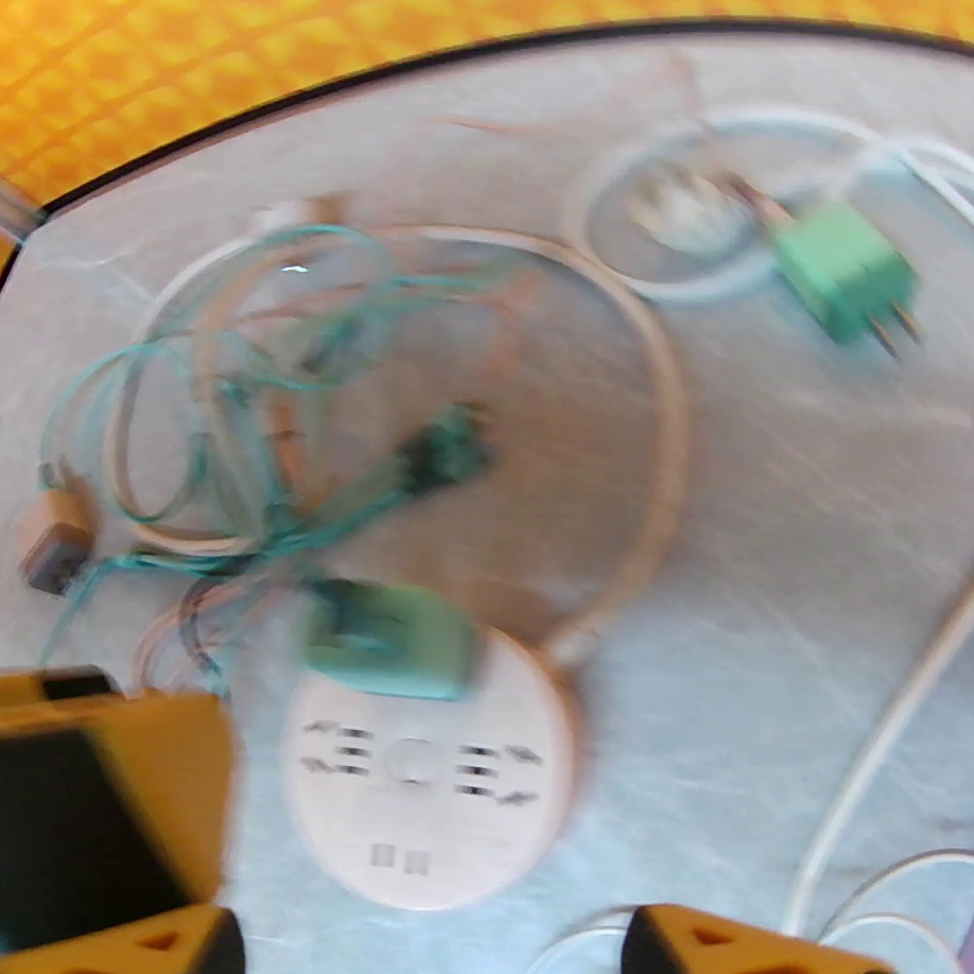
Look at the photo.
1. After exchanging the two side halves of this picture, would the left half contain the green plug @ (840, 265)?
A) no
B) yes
B
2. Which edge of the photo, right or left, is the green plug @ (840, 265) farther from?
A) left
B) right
A
